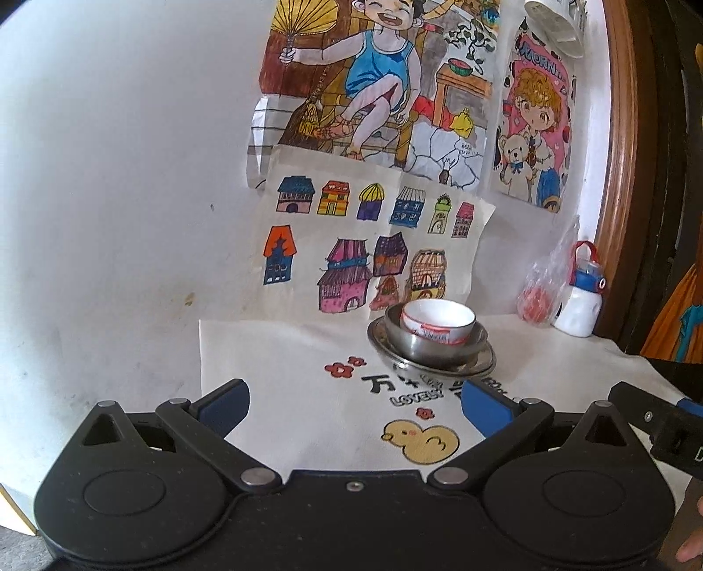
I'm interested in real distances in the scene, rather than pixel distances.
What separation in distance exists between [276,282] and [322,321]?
0.089m

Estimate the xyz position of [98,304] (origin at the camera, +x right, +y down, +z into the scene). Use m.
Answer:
(-0.344, 0.002, 0.342)

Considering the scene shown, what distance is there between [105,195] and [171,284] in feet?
0.492

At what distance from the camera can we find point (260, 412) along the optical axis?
0.275m

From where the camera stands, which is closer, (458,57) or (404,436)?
(404,436)

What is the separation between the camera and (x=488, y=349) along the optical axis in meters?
0.407

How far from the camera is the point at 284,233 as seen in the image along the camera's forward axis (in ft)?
1.368

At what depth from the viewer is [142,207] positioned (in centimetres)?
32.9

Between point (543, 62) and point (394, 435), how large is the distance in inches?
29.13

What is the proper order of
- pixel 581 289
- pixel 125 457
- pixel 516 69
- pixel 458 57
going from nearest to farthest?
pixel 125 457, pixel 458 57, pixel 516 69, pixel 581 289

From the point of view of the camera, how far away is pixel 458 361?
1.146 feet

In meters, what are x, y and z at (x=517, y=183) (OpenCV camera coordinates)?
(0.310, -0.228, 0.545)

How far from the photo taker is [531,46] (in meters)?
0.438

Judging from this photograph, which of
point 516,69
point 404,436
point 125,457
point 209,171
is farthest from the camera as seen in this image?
point 516,69

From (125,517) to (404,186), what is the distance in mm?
481

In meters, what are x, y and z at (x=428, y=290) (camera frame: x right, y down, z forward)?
(0.123, -0.020, 0.542)

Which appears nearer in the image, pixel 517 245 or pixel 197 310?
pixel 197 310

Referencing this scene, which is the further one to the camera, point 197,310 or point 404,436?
point 197,310

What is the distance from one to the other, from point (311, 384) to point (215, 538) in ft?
0.971

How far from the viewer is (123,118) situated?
10.76 inches

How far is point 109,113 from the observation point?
26.1 centimetres

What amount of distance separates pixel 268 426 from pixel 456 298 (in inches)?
16.31

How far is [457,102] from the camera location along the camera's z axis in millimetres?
435
